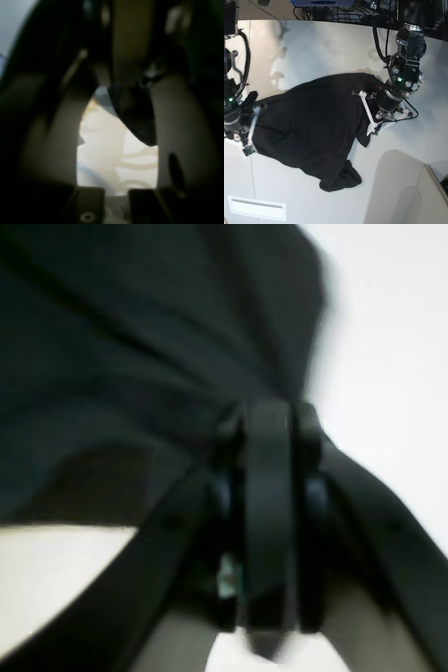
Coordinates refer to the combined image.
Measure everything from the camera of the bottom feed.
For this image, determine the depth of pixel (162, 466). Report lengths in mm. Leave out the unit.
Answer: 235
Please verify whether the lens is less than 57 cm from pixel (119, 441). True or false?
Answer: True
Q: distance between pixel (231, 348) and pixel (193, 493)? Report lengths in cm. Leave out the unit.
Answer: 15.9
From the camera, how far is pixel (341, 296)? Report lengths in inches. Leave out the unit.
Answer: 10.5
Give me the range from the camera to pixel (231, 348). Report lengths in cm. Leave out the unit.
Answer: 24.3
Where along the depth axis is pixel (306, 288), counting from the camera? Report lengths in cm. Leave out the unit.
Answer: 25.7
